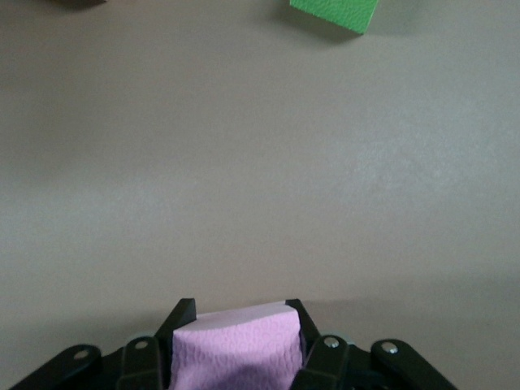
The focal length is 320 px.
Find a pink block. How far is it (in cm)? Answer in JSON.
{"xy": [238, 345], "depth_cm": 12.3}
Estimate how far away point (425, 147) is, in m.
0.216
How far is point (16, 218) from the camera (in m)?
0.230
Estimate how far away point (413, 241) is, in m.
0.208
